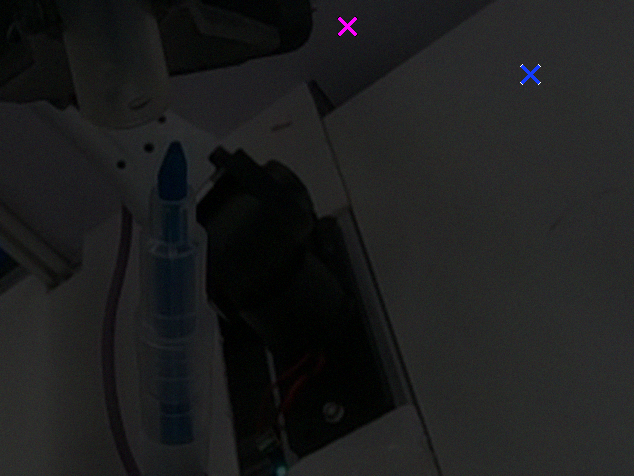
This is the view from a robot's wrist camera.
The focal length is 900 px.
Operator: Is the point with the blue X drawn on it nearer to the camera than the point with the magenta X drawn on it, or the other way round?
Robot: The point with the blue X drawn on it
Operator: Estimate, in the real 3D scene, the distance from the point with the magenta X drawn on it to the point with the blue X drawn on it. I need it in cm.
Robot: 18.9 centimeters
